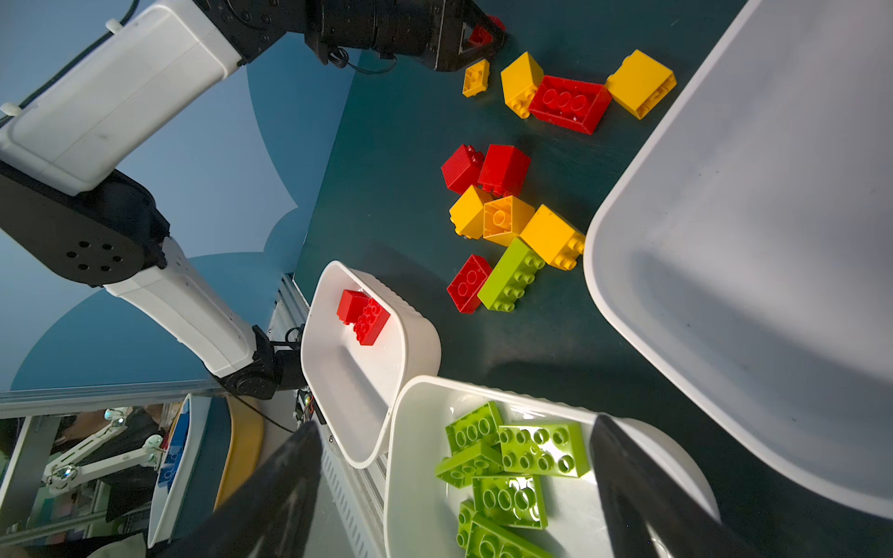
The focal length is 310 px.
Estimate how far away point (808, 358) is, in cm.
16.4
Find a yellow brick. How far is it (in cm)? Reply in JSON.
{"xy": [522, 76], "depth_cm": 30.3}
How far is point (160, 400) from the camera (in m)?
0.710
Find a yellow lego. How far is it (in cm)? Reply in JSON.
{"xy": [640, 84], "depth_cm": 23.7}
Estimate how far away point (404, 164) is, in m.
0.478
